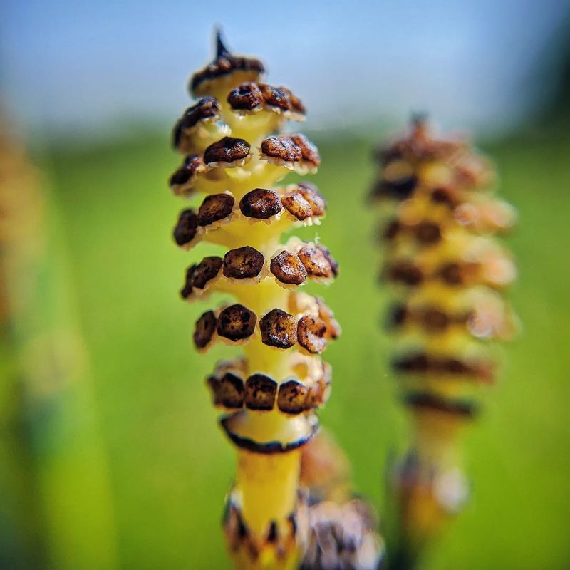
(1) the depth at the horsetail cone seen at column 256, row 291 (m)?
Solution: 0.037 m
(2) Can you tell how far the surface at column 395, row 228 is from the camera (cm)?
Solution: 5.0 cm
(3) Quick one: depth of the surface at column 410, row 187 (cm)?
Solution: 4.9 cm
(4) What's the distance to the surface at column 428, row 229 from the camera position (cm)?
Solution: 4.9 cm
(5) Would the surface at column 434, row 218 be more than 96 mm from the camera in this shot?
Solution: nope
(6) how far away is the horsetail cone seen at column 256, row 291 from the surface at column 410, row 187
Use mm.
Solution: 15 mm
